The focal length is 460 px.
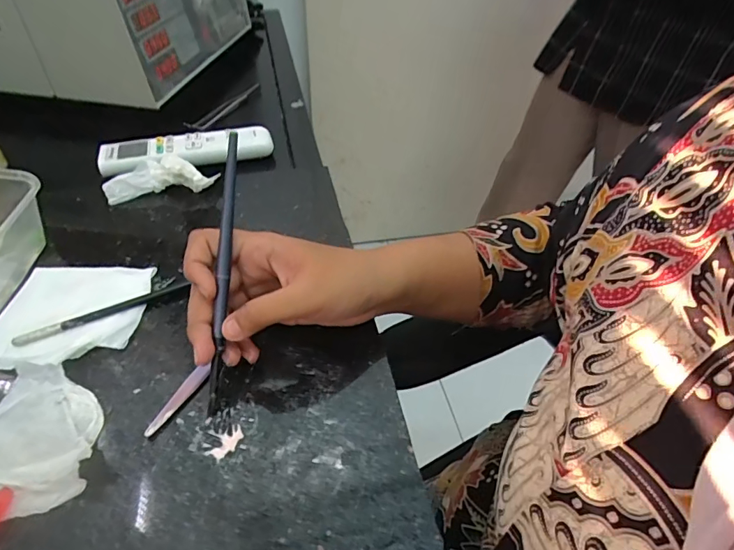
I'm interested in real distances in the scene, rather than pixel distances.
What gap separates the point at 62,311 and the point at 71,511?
14.2 centimetres

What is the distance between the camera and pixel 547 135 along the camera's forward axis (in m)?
1.088

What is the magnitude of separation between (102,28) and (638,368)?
577 mm

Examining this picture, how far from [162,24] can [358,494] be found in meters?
0.562

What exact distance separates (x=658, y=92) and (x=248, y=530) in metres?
0.994

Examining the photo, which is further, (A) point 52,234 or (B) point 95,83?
(B) point 95,83

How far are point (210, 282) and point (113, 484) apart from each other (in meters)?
0.118

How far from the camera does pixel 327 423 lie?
274mm

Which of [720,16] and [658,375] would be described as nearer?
[658,375]

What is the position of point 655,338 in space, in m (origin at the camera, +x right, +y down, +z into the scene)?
(0.110, 0.024, 0.176)

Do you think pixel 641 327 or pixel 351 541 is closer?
pixel 641 327

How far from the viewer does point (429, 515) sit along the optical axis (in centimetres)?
23.7

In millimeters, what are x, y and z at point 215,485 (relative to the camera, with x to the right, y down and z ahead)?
(-81, 112, 246)

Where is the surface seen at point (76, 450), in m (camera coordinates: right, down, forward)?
(-0.152, 0.092, 0.241)

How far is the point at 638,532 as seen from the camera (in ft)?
0.539

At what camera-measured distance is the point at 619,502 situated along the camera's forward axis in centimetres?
17.0

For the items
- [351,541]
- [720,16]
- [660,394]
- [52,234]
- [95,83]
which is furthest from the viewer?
[720,16]

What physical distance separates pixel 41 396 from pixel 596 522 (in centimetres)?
29.8

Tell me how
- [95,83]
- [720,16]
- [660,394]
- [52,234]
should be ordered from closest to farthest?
[660,394] → [52,234] → [95,83] → [720,16]

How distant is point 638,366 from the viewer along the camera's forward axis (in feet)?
0.586

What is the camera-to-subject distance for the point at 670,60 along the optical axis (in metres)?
0.816

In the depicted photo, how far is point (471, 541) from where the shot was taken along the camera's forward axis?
1.140 feet

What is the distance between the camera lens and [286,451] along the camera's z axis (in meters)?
0.260
